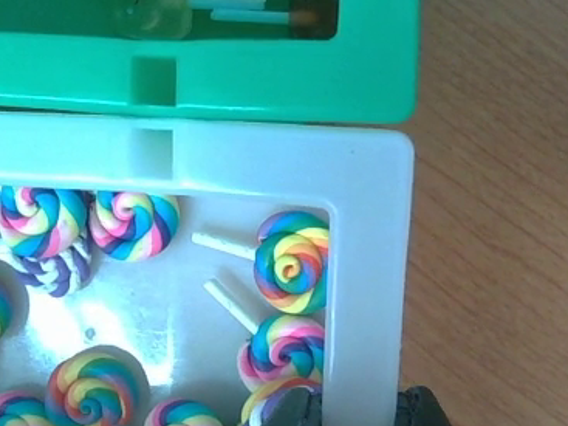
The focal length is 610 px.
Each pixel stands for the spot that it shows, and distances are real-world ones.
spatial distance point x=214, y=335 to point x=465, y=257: 7.0 centimetres
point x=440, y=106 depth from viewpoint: 15.0 centimetres
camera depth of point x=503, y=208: 14.9 centimetres
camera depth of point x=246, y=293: 16.4 centimetres
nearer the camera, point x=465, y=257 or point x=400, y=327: Point x=400, y=327
